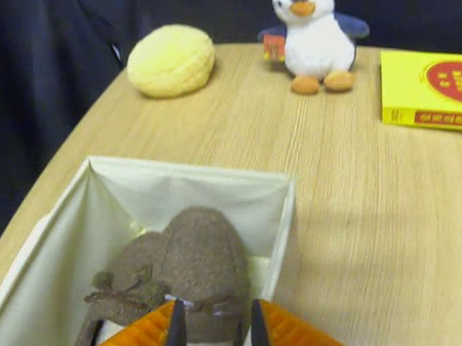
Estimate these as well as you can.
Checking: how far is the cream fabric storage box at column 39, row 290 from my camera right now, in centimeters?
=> 24.8
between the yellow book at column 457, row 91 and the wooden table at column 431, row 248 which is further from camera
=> yellow book
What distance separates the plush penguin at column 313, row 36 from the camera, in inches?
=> 20.1
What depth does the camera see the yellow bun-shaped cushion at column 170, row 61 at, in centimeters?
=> 56.4
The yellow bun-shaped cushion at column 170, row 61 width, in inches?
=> 6.4
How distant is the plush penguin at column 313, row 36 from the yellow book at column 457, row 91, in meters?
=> 0.262
